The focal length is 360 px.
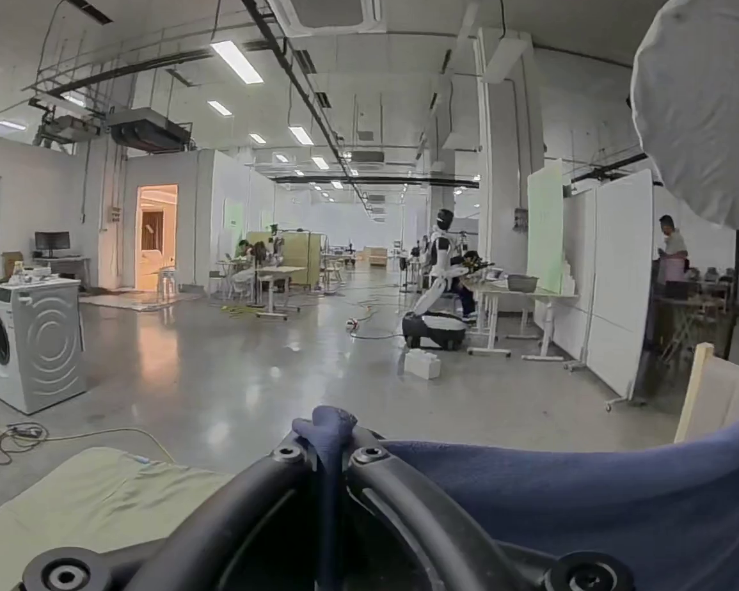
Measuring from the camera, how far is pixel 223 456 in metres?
1.72

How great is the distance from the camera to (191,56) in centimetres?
372.5

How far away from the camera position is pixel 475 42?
5495 millimetres

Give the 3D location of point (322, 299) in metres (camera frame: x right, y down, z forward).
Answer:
(-0.877, 0.082, 6.836)

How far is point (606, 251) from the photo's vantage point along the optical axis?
2.87 m

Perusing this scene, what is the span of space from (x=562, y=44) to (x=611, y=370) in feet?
20.42

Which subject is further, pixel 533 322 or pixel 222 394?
pixel 533 322

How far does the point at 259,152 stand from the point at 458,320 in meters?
5.91

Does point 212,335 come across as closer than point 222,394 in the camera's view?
No

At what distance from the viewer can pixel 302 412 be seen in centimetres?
237.1

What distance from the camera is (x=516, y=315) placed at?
223.78 inches

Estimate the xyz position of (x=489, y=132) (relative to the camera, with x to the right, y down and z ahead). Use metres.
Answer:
(2.082, -2.704, 5.591)

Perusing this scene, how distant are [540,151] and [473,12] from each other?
268.8 cm

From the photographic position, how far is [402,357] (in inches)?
146.57

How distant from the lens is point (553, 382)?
2.99m

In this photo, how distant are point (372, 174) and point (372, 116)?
1.51 meters

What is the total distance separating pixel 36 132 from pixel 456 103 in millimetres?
8606

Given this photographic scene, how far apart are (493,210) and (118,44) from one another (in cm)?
767.3

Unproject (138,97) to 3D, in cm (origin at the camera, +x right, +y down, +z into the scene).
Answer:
(-461.2, -400.6, 563.3)

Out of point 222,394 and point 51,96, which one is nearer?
point 222,394

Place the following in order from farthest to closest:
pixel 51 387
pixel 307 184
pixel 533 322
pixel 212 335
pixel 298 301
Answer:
pixel 307 184 → pixel 298 301 → pixel 533 322 → pixel 212 335 → pixel 51 387

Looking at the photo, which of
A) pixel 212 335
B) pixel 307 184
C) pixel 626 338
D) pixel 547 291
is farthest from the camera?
pixel 307 184

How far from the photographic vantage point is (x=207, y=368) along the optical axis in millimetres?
3045
